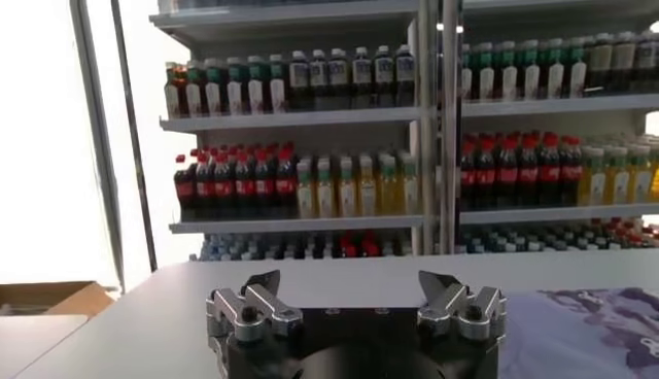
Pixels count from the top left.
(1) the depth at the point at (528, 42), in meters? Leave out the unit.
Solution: 1.119
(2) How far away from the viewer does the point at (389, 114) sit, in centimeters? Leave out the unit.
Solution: 111.0
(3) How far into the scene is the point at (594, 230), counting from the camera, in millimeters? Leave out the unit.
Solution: 1306
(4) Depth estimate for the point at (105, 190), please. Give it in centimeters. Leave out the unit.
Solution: 187.1
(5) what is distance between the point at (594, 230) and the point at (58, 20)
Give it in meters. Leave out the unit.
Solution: 2.635
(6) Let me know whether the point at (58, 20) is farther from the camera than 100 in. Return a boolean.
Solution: False
